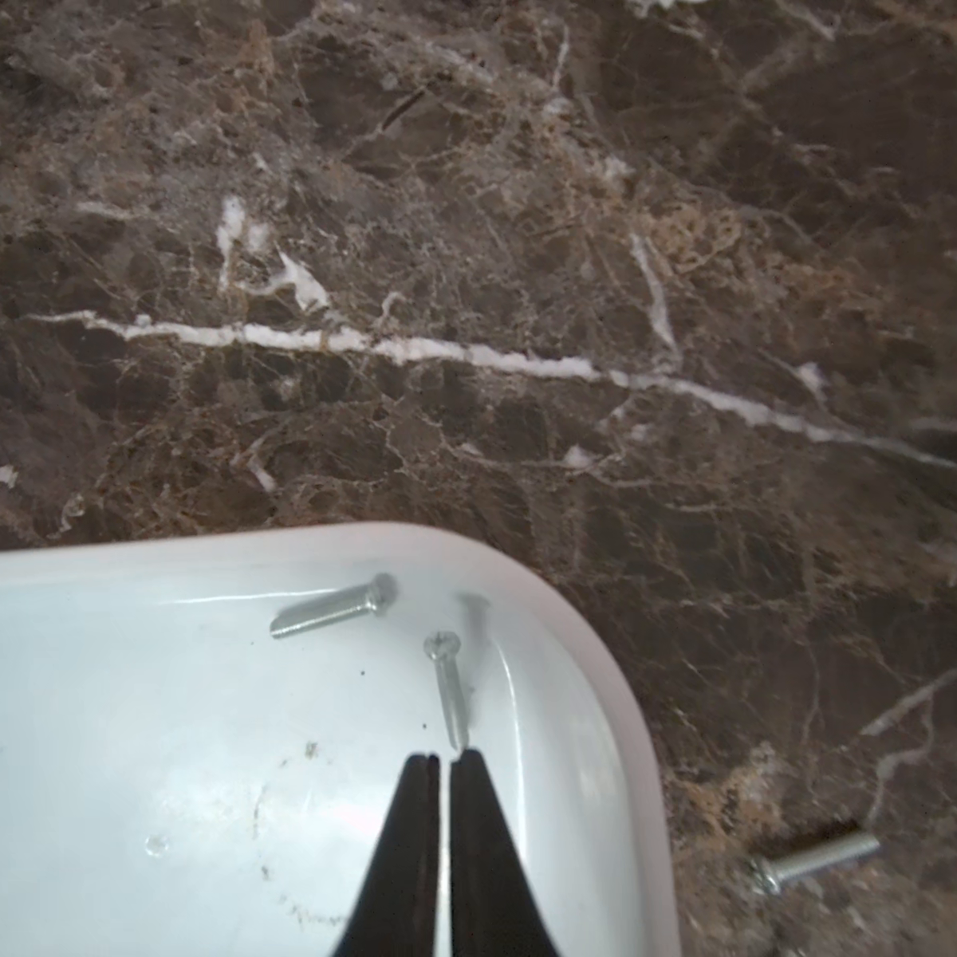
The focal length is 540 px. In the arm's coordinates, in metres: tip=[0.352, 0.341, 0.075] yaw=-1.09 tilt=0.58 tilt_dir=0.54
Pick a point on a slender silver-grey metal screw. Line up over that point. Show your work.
Slender silver-grey metal screw: pixel (853, 845)
Going straight down, the gripper lands at: (447, 697)
Offset right in the image ~ 0.110 m
Offset up in the image ~ -0.035 m
Image right, in the arm's axes = (cos(yaw), sin(yaw)) = (cos(-1.09), sin(-1.09)) = (0.462, -0.887)
Image up, in the arm's axes = (-sin(yaw), cos(yaw)) = (0.887, 0.462)
Move = offset right * image right + offset up * image up = 0.110 * (0.462, -0.887) + (-0.035) * (0.887, 0.462) = (0.020, -0.114) m
New position = tip + move = (0.352, 0.341) + (0.020, -0.114) = (0.372, 0.227) m
Length of the move = sqrt(0.020**2 + (-0.114)**2) = 0.116 m
Lined up before moving (within 0.02 m)? 0.116 >= 0.02, so no
